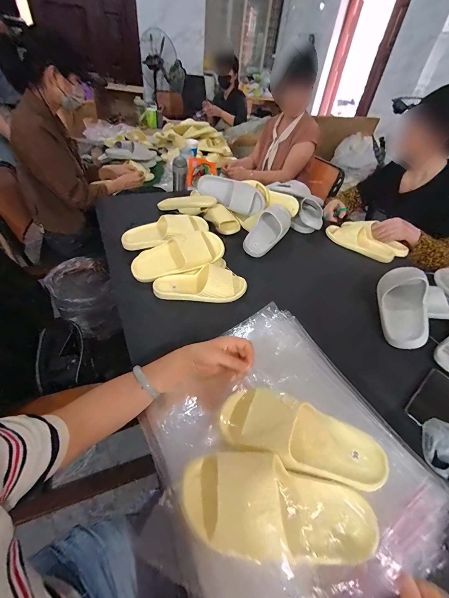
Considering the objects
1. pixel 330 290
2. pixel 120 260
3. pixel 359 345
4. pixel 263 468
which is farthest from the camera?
pixel 120 260

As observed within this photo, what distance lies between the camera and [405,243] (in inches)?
37.76

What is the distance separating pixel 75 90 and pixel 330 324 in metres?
1.332

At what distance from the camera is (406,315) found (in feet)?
2.118

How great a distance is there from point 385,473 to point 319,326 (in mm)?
378

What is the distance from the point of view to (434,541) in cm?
33.9

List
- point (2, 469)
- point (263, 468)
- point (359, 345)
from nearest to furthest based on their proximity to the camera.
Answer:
point (2, 469), point (263, 468), point (359, 345)

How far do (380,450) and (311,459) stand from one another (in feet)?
0.353

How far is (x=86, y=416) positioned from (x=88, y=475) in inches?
34.63

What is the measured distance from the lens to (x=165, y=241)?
0.722 metres

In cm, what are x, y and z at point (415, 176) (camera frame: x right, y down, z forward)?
(76.6, -49.1, 107.2)

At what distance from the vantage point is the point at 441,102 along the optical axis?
3.070 ft

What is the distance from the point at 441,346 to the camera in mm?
625

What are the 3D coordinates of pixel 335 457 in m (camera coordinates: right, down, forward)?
(0.162, 0.231, 0.388)

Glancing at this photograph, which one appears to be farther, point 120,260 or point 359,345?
point 120,260

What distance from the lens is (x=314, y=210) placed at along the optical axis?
44.18 inches

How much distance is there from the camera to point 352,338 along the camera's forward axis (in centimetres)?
67.5

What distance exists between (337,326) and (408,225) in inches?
20.47

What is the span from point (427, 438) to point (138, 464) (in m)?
1.018

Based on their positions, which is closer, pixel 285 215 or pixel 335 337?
pixel 335 337

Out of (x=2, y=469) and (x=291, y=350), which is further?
(x=291, y=350)

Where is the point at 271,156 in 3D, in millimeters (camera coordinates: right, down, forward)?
(294, -895, 1672)

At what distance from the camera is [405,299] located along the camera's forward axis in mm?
668
